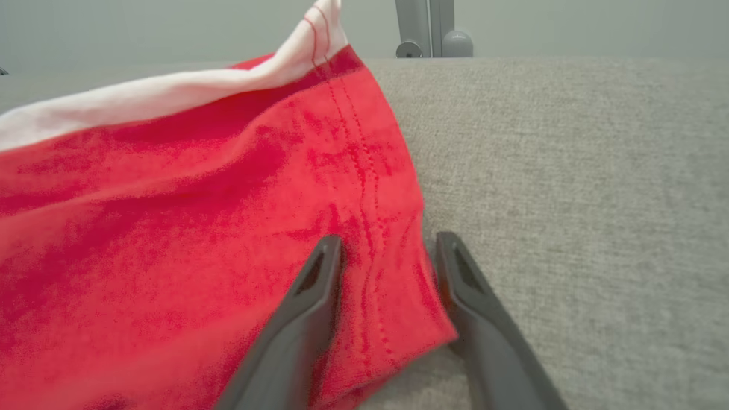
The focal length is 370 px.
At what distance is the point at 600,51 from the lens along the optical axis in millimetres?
426

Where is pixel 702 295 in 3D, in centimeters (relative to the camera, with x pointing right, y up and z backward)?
(8.0, -2.1, -8.2)

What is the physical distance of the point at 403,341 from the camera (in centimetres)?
8.4

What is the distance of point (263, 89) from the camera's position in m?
0.143

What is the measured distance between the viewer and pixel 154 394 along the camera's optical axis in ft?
0.279

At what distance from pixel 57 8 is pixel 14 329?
0.805 m

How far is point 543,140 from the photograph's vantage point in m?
0.131

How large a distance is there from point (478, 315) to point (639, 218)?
0.061m

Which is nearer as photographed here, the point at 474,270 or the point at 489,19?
the point at 474,270

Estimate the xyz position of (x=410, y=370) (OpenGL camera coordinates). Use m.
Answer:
(0.010, -0.038, -0.083)

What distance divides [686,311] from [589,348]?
0.025 metres

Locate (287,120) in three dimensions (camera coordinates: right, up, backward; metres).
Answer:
(-0.028, 0.031, -0.135)

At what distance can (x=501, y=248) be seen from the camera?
0.101 meters

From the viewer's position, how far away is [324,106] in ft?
0.454

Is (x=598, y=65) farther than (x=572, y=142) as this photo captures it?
Yes

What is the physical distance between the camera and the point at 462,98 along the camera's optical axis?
0.537 ft

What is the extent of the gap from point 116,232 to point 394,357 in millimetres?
99

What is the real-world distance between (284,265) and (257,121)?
5.6 centimetres

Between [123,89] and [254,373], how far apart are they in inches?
4.78

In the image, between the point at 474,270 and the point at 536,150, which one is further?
the point at 536,150

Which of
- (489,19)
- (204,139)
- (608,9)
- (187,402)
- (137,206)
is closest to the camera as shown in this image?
(187,402)

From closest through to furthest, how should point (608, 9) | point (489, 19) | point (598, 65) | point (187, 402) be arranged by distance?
point (187, 402) → point (598, 65) → point (608, 9) → point (489, 19)

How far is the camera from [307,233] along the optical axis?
0.372 ft
